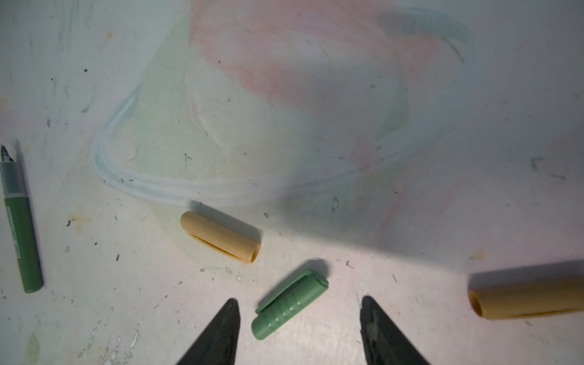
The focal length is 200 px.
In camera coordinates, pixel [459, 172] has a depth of 117 millimetres.
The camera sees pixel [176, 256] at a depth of 158 millimetres.
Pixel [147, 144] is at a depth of 159 millimetres.
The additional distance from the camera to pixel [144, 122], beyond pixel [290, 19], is 26 millimetres.
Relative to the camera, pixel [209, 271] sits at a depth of 152 millimetres.
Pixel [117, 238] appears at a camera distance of 168 millimetres.
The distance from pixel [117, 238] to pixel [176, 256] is 57 millimetres.
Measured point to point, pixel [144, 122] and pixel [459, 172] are 219 millimetres apart.
